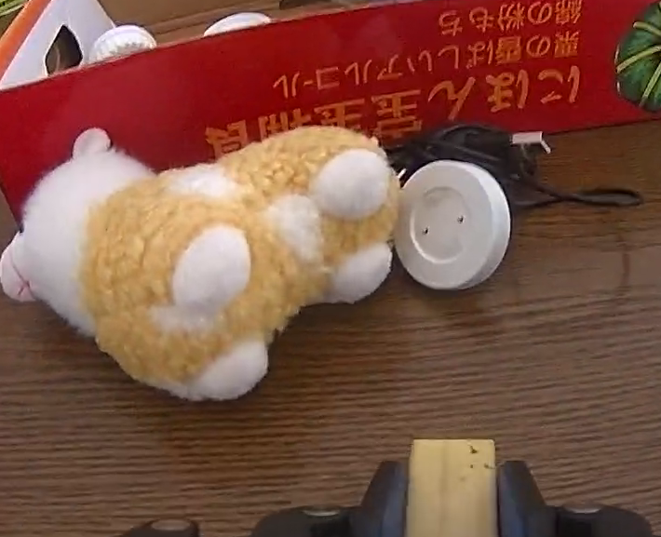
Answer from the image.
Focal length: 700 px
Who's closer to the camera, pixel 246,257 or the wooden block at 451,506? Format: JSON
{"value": "wooden block at 451,506"}
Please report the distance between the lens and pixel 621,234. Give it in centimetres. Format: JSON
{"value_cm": 23.4}
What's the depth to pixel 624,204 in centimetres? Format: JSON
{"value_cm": 24.5}
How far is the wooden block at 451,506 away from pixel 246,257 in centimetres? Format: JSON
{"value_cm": 8.1}
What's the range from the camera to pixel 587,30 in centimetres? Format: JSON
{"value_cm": 25.3}
